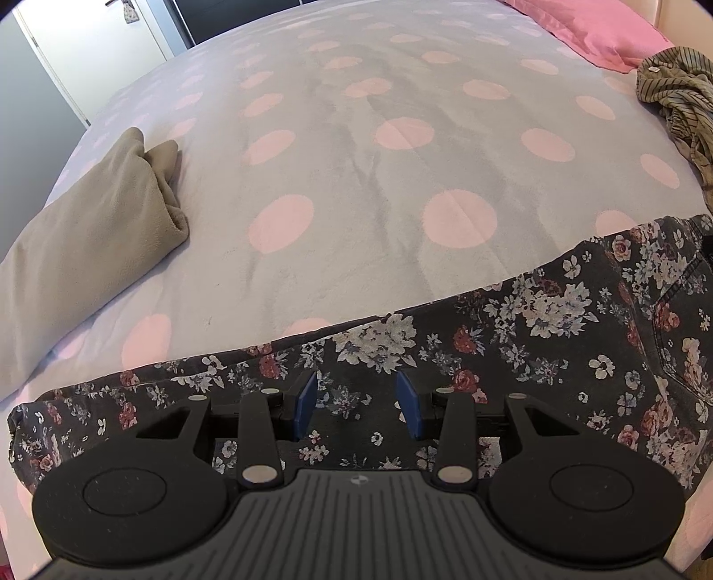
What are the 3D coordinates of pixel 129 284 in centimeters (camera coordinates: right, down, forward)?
(-25.7, -1.4, 30.2)

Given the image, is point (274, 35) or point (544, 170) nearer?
point (544, 170)

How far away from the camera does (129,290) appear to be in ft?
1.009

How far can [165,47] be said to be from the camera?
4.494ft

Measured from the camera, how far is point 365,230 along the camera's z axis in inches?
11.29

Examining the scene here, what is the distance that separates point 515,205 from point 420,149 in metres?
0.123

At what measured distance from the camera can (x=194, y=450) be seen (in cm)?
6.8

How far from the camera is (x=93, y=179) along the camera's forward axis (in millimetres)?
317

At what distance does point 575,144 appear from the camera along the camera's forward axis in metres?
0.308

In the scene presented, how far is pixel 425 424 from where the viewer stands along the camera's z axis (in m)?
0.092

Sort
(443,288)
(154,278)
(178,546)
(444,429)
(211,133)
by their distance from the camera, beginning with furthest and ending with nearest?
(211,133)
(154,278)
(443,288)
(444,429)
(178,546)

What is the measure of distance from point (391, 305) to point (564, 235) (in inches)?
6.77

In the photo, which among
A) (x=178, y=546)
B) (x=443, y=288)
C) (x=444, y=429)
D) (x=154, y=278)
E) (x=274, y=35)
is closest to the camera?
(x=178, y=546)

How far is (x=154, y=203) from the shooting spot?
300 mm

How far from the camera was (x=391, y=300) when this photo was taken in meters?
0.252

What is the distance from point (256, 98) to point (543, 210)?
47.5 cm

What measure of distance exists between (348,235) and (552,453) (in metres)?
0.250

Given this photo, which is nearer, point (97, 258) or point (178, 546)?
point (178, 546)

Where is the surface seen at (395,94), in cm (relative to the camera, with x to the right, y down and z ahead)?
(4.9, -28.1, 39.7)

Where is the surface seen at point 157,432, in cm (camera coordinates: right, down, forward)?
(-5.6, 3.7, 7.3)

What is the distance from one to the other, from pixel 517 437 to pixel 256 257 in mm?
270

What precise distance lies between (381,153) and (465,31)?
1.626ft

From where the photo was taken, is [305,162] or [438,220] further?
[305,162]
